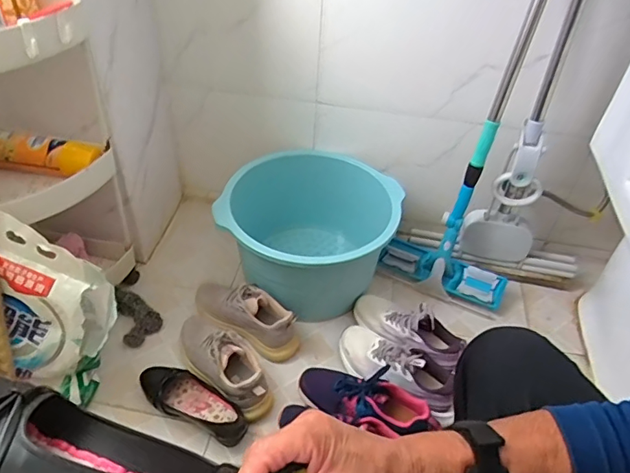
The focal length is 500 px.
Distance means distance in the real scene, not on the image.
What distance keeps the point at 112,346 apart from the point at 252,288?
0.302 m

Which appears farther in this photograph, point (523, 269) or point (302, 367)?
point (523, 269)

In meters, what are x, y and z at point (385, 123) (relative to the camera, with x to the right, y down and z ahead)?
(0.158, -0.254, 1.115)

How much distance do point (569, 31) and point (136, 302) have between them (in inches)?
38.50

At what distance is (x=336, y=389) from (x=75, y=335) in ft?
1.463

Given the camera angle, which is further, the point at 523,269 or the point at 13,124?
the point at 523,269

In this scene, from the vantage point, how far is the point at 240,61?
1.076 meters

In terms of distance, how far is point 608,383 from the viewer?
1020 mm

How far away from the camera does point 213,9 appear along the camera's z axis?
99.6cm

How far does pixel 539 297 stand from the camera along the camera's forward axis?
1.185 meters

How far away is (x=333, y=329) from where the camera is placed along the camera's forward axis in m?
1.085

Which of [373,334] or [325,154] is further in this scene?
[325,154]

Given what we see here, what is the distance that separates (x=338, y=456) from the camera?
34.5cm

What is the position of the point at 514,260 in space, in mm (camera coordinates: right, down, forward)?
(467, 56, 1179)

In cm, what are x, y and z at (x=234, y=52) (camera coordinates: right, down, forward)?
(-17.2, -39.6, 106.2)

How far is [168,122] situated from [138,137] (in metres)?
0.082

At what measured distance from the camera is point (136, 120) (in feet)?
3.902

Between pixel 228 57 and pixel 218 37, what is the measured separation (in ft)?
0.156

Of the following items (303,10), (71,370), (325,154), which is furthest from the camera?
(325,154)

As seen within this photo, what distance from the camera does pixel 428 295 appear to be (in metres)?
1.159

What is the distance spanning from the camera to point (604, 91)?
3.235ft

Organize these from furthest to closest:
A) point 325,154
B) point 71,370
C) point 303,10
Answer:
1. point 325,154
2. point 303,10
3. point 71,370

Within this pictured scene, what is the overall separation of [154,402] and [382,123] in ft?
2.424
